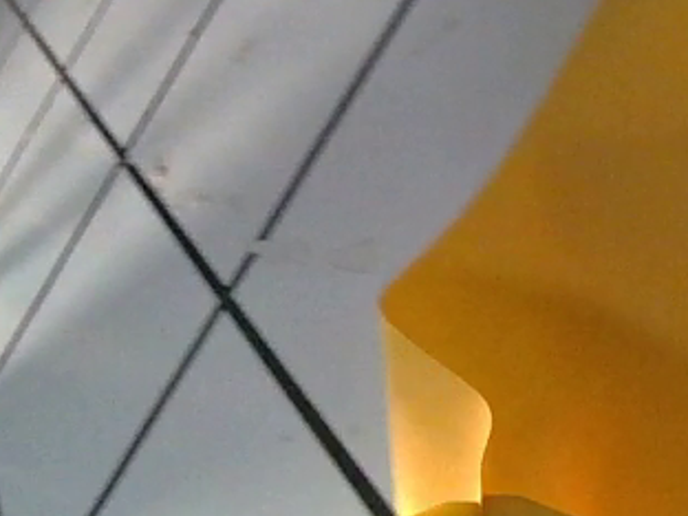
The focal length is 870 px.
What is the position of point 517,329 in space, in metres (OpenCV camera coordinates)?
(0.029, 0.012, 0.143)

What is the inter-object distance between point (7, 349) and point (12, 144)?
0.375ft

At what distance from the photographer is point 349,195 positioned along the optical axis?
193mm

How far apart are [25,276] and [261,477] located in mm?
173

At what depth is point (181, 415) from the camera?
21.2 centimetres

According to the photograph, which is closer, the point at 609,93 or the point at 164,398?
the point at 609,93

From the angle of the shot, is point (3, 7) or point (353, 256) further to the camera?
point (3, 7)

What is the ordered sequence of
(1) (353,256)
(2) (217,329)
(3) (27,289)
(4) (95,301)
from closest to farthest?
(1) (353,256), (2) (217,329), (4) (95,301), (3) (27,289)

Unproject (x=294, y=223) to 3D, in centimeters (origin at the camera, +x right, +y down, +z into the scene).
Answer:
(-1.1, -0.8, 20.5)

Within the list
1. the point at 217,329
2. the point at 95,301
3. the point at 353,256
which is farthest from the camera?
the point at 95,301

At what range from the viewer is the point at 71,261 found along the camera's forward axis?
11.65 inches

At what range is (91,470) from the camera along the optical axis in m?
0.23

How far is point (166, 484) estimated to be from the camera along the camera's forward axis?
8.13 inches

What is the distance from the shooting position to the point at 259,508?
0.586 feet

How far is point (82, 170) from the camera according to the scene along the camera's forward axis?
0.32 m

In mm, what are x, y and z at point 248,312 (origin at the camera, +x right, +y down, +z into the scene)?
(-21, 12, 207)

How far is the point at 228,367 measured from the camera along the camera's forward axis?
0.20m

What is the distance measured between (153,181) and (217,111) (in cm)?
3.2

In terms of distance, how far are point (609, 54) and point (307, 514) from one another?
10.1 centimetres

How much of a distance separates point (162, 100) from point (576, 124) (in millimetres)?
174

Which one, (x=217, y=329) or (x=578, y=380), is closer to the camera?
(x=578, y=380)

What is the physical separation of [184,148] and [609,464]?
0.578ft

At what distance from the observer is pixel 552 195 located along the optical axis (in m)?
0.15
